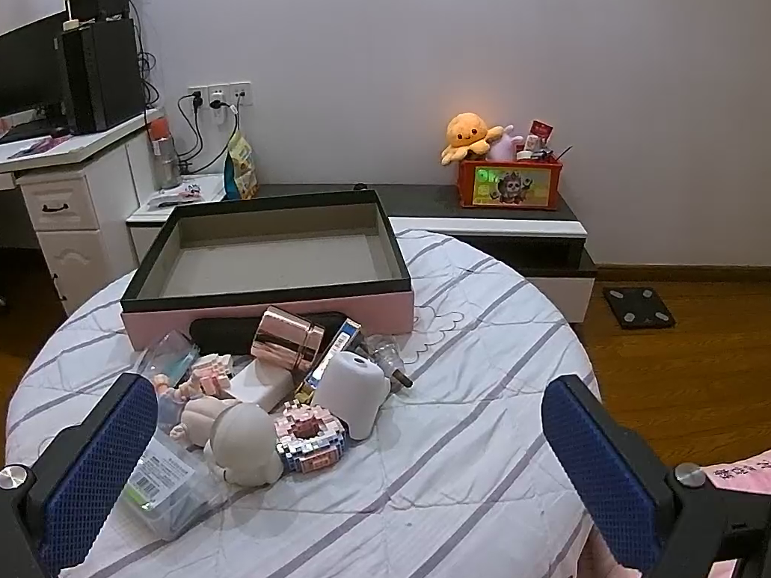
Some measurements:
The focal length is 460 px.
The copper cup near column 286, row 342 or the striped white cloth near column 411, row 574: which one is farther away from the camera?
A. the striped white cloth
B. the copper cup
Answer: B
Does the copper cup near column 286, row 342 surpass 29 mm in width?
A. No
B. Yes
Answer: B
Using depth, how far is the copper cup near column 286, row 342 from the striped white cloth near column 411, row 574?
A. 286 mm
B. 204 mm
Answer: B
